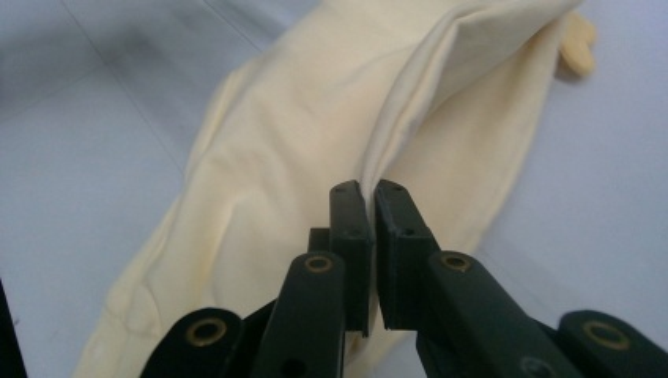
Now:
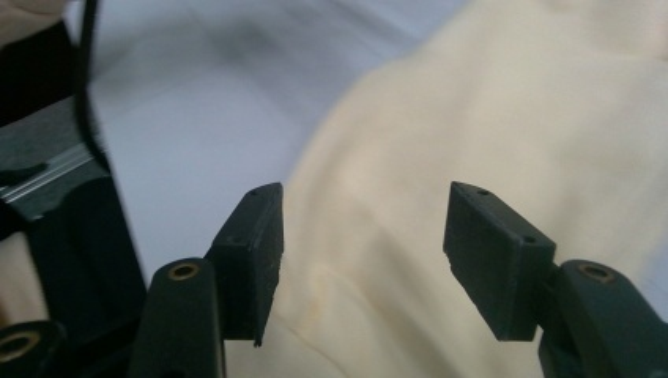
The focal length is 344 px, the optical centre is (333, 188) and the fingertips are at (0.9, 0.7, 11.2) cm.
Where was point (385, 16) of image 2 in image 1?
[265, 9]
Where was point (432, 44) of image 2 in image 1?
[293, 32]
